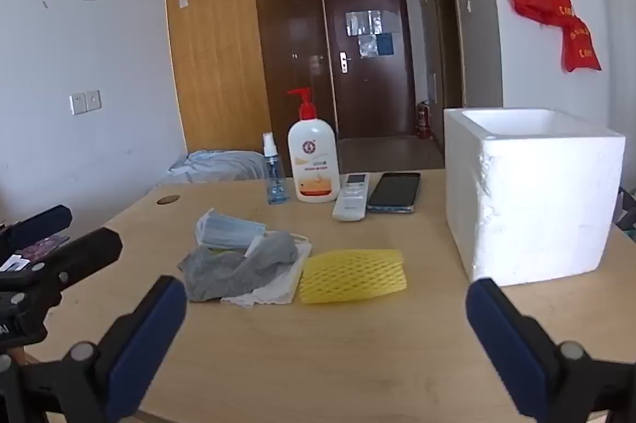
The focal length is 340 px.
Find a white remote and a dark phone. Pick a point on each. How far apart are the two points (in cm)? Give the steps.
White remote: pixel (350, 206), depth ≈ 52.3 cm
Dark phone: pixel (396, 191), depth ≈ 57.1 cm
Offset across the image ≈ 8.5 cm
Depth offset = 57.1 - 52.3 = 4.8 cm
Distance = √(offset across the image² + depth offset²) = √(8.5² + 4.8²) = 9.8 cm
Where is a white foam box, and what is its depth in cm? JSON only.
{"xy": [533, 178], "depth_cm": 26.7}
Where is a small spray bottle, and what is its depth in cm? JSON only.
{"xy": [277, 193], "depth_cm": 61.0}
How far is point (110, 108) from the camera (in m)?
1.33
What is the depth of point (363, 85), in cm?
413.1
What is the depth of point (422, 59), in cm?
390.4
